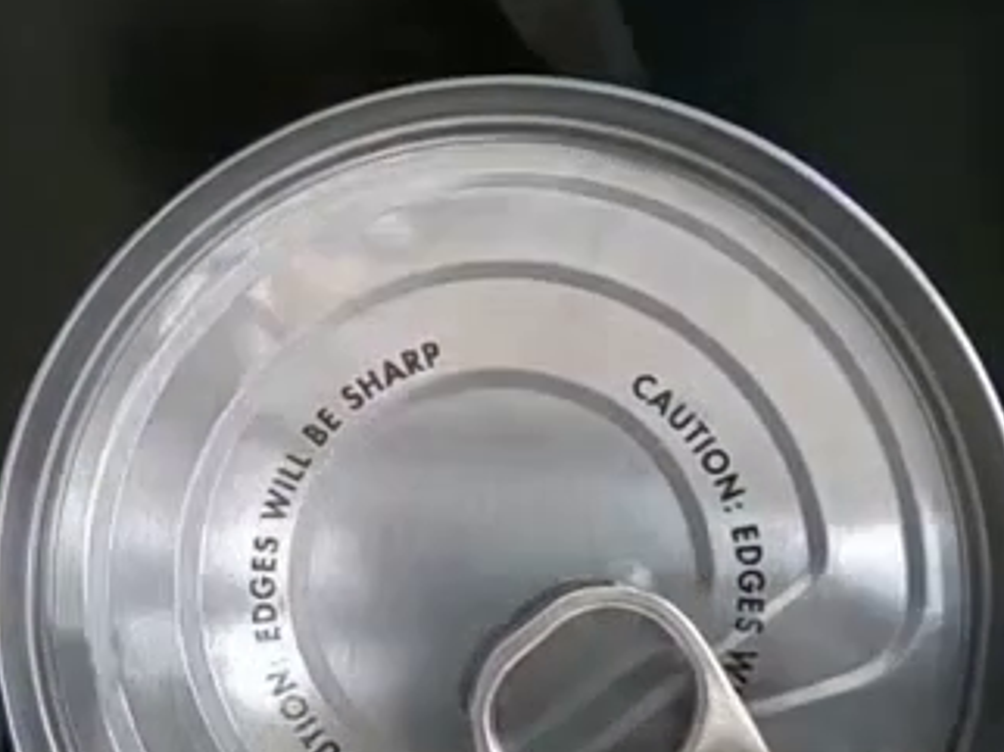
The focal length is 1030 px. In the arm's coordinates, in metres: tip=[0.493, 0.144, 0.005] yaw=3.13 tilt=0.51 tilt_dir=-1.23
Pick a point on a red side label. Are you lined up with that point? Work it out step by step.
Red side label: at (350, 457)
Going straight down, the gripper lands at: (511, 661)
Error right in the picture: about -0.010 m
Error up in the picture: about 0.018 m
Picture right, in the arm's axes = (cos(yaw), sin(yaw)) = (cos(3.13), sin(3.13)) = (-1.000, 0.012)
Picture up, in the arm's axes = (-sin(yaw), cos(yaw)) = (-0.012, -1.000)
Move = error right * picture right + error up * picture up = -0.010 * (-1.000, 0.012) + 0.018 * (-0.012, -1.000) = (0.010, -0.018) m
Goal = tip + move = (0.493, 0.144) + (0.010, -0.018) = (0.503, 0.126) m
Distance to move = sqrt(0.010^2 + (-0.018)^2) = 0.021 m
Lined up (within 0.02 m)? 0.021 >= 0.02, so no
